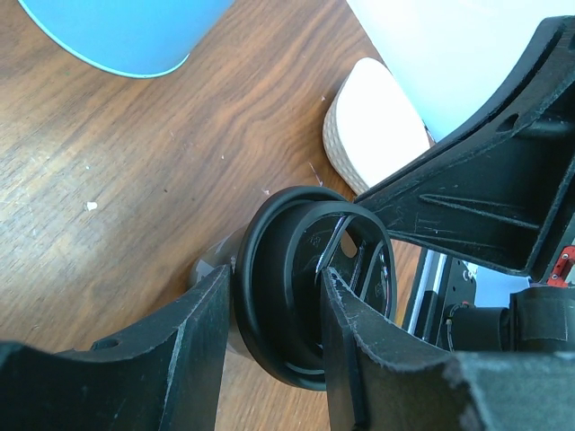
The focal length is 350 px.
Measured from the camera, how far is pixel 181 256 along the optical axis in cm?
18.9

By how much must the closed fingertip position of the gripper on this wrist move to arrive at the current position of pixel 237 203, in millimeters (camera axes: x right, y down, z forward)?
(-26, -34, 69)

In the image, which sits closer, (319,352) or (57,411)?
(57,411)

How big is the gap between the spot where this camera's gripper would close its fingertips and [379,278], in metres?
0.048

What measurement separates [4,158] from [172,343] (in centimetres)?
12.9

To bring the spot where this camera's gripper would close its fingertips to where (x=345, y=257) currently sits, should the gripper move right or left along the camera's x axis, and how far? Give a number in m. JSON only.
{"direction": "right", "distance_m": 0.030}

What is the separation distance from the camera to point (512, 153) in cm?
13.3

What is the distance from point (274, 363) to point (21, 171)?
0.132 meters

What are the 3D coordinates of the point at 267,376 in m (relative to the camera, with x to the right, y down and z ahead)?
(-0.016, 0.098, 0.216)

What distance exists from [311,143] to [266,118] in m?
0.044

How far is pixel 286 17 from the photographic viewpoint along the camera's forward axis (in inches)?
10.62

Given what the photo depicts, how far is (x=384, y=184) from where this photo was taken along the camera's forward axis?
6.45 inches

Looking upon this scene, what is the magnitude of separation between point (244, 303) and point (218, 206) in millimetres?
99

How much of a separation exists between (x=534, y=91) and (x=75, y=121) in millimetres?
196

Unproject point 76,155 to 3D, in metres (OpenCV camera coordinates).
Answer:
(-0.101, -0.029, 0.161)

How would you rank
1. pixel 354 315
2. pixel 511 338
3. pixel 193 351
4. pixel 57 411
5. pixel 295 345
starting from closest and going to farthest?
pixel 57 411
pixel 193 351
pixel 354 315
pixel 295 345
pixel 511 338

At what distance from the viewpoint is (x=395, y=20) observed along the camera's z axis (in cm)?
45.1

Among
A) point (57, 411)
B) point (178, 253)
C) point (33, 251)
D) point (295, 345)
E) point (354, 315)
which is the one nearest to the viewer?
point (57, 411)

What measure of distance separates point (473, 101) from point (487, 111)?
0.416m

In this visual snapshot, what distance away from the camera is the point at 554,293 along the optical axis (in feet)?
1.001

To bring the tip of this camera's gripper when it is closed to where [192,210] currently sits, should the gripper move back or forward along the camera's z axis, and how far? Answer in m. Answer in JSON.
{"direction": "forward", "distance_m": 0.048}

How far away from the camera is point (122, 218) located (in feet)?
0.561

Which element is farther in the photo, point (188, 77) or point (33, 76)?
point (188, 77)

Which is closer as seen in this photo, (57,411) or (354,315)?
(57,411)

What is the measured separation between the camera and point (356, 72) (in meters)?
0.315

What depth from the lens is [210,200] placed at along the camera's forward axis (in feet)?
0.674

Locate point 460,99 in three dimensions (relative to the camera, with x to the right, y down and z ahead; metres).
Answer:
(0.244, -0.174, 0.507)
